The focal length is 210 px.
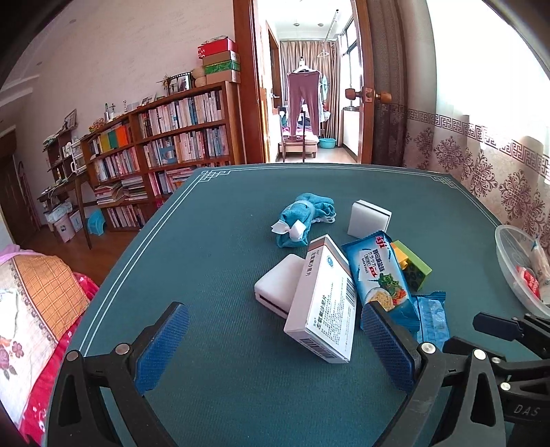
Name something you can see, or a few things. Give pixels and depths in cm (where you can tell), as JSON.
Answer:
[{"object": "white sachet", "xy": [540, 261]}, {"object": "green table", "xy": [213, 248], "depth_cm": 28.8}, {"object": "white medicine box", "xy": [323, 303], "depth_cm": 14.9}, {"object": "flat white case", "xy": [278, 289], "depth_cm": 19.2}, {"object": "blue noodle packet", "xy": [378, 272], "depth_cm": 18.4}, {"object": "teal cloth", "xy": [303, 220], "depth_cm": 26.2}]

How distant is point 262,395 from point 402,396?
118mm

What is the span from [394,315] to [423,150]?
91.2 cm

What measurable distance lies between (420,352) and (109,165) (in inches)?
87.65

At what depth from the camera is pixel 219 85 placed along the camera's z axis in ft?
3.263

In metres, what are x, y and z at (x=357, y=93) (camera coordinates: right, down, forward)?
(0.303, -0.560, 0.612)

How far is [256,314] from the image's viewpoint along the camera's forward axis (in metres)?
0.202

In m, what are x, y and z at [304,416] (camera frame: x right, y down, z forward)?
(0.021, 0.134, 0.122)

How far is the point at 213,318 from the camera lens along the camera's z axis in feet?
0.657

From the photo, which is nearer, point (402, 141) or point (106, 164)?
point (402, 141)

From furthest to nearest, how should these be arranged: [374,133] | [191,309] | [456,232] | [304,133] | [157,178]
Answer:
1. [304,133]
2. [157,178]
3. [374,133]
4. [456,232]
5. [191,309]

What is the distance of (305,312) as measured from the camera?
139 mm

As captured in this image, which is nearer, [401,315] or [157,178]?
[401,315]

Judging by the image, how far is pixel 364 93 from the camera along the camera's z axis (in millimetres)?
574

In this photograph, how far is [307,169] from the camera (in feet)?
1.604

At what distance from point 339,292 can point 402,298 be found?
5.8 cm

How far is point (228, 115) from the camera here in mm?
1116

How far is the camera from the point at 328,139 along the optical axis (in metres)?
3.644
